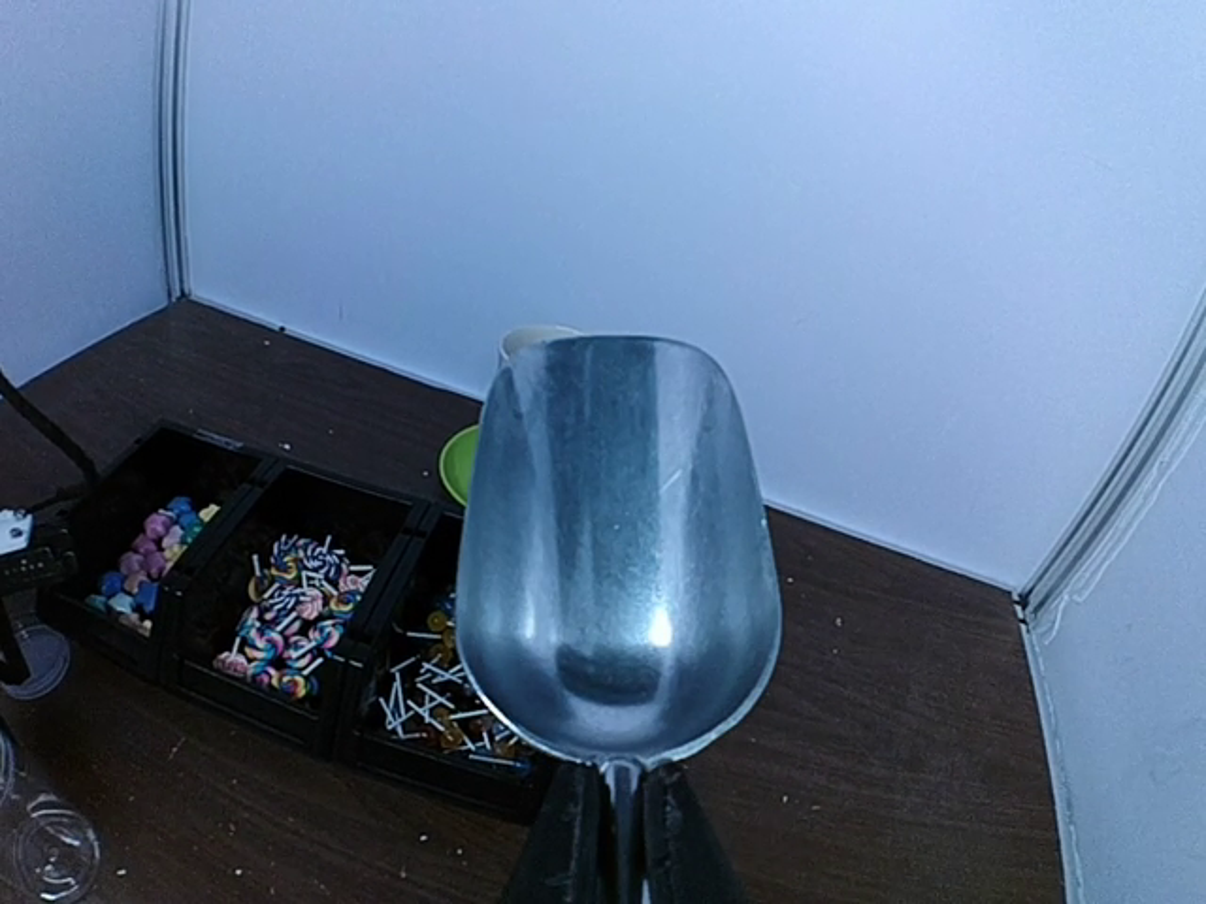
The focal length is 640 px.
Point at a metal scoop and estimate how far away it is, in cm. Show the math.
Position in the image: (622, 611)
Endpoints: (459, 615), (781, 625)
Apparent span = √((781 - 459)² + (625 - 615)²) = 322 px
True span ≈ 5.9 cm
Distance = focal length × true span / apparent span = 640 × 5.9 / 322 = 11.7 cm
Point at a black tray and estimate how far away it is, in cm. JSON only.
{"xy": [178, 460], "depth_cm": 42.5}
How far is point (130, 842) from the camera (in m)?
0.24
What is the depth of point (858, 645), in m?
0.50
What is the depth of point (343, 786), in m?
0.32
